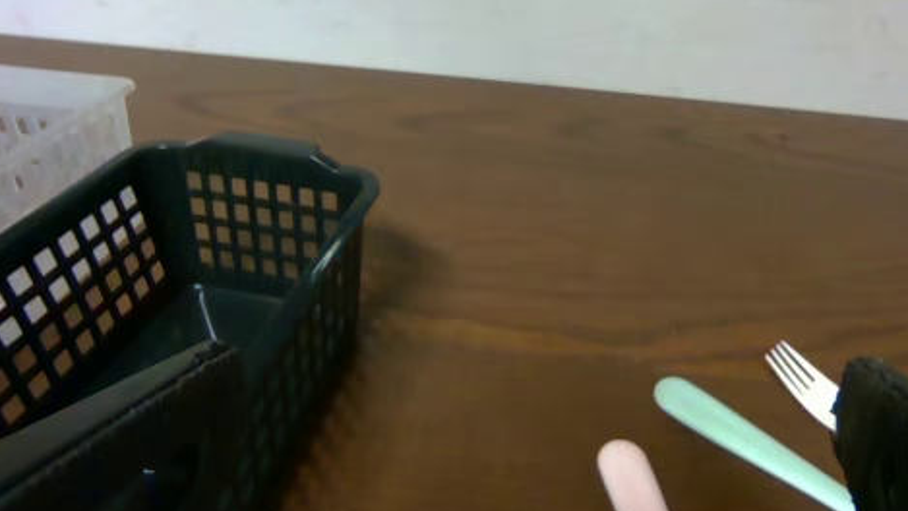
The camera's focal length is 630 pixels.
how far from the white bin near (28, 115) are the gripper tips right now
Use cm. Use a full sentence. From the end effector fingertips to the white bin it is 39.4 cm.
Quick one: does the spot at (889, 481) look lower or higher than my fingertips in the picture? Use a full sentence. In the picture, the spot at (889, 481) appears lower than the fingertips.
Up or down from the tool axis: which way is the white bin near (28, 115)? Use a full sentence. In the gripper's frame, the vertical direction toward the white bin near (28, 115) is down.
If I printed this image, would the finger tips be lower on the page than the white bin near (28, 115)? Yes.
